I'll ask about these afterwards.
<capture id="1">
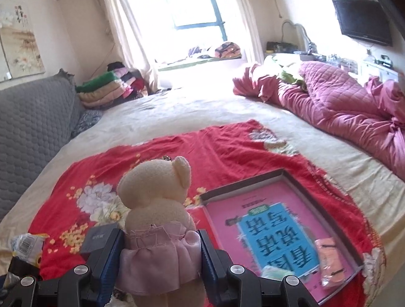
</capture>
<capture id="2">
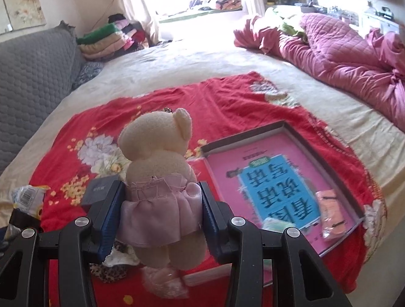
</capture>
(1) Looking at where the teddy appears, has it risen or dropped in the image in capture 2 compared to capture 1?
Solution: risen
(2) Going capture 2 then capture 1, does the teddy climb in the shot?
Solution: no
